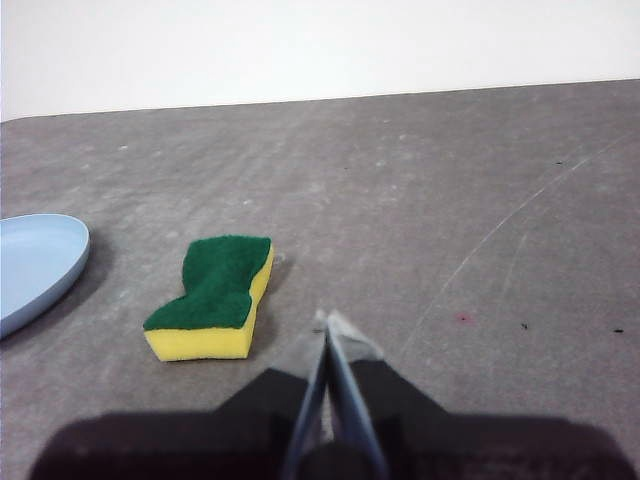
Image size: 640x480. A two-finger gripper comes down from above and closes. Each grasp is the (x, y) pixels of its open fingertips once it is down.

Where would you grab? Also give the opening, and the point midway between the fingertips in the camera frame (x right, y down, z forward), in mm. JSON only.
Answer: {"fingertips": [[168, 299], [279, 297]], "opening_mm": 87, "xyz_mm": [-78, 45, 337]}

